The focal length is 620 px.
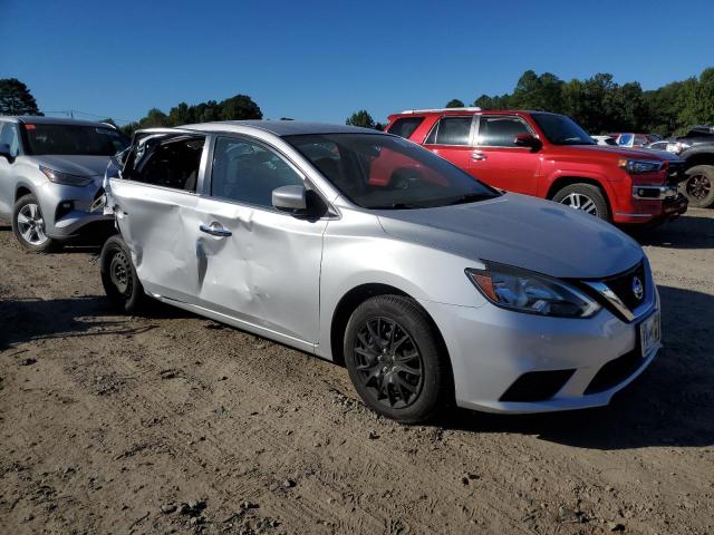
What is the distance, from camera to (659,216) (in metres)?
8.02

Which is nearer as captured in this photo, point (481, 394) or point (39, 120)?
point (481, 394)

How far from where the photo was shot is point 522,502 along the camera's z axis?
2631 mm

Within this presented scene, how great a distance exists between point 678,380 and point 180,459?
290cm

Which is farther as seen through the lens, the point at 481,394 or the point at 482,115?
the point at 482,115

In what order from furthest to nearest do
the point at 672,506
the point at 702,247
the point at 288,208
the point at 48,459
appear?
the point at 702,247 > the point at 288,208 > the point at 48,459 > the point at 672,506

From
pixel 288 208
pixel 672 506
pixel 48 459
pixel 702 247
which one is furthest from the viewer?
pixel 702 247

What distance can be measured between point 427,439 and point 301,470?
0.67 m

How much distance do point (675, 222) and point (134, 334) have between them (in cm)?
905

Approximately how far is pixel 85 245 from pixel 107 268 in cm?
356

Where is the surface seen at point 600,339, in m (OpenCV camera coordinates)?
(1.13, 0.33, 2.89)

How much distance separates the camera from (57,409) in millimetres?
3604

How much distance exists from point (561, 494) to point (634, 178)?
20.2ft

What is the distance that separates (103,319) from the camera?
17.4 ft

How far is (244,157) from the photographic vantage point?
13.7ft

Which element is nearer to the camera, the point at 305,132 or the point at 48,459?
the point at 48,459

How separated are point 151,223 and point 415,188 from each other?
6.63 feet

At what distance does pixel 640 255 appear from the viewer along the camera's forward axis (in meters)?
3.57

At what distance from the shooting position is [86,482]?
9.32 feet

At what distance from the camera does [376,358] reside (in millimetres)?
3314

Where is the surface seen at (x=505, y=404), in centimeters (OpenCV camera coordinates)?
(70, 64, 293)

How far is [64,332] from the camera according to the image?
4977 mm

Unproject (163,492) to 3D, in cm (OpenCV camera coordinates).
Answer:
(-86, 99, 275)
